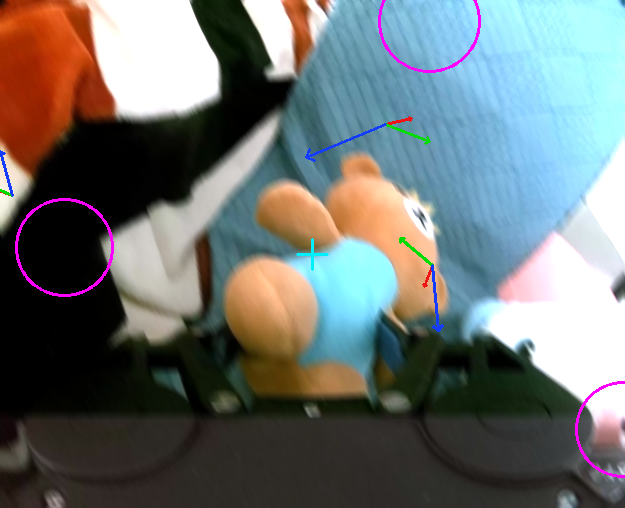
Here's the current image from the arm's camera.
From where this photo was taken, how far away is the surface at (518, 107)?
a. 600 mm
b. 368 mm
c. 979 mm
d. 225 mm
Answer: d
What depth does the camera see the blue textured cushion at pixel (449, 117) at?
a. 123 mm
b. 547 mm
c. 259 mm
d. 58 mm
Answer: c
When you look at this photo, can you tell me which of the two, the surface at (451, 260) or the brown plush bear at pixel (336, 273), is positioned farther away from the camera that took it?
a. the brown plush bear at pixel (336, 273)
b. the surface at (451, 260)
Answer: b
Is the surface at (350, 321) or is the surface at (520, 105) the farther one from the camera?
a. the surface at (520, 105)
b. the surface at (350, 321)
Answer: a
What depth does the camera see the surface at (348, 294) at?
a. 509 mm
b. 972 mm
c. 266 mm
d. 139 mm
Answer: d
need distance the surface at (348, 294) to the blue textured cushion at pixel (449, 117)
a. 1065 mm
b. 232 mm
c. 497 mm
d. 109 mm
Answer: b
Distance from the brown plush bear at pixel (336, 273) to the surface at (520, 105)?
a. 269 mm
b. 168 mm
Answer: a
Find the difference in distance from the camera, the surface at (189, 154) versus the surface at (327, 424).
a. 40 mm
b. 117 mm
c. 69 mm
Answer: b
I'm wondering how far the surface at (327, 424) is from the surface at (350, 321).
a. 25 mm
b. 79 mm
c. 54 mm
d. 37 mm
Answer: b
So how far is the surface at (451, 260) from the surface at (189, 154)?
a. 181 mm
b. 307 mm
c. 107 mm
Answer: b
